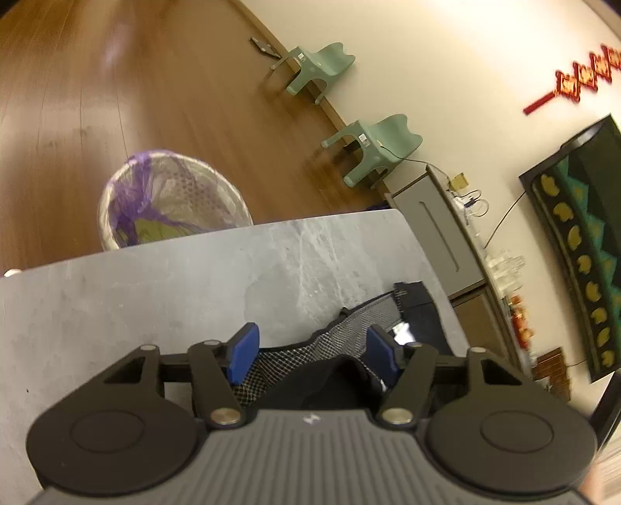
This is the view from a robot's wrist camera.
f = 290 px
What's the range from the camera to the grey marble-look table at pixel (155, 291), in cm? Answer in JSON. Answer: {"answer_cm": 18}
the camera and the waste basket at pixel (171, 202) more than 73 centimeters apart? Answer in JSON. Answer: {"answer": false}
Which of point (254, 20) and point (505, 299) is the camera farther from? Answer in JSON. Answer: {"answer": "point (254, 20)"}
